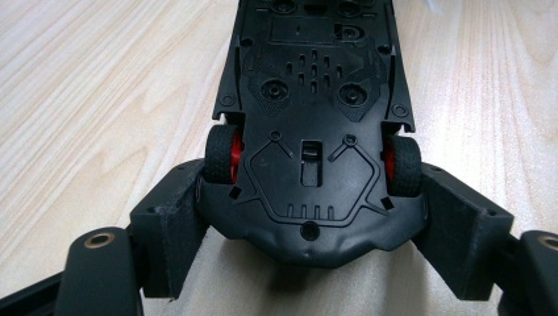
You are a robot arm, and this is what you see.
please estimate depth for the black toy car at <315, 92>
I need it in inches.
3.5 in
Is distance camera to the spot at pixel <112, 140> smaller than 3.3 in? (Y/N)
N
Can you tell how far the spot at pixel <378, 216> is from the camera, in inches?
2.9 in
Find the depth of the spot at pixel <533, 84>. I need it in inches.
5.0 in
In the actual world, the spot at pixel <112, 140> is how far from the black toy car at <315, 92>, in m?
0.112 m
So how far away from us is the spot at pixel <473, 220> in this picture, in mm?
63 mm
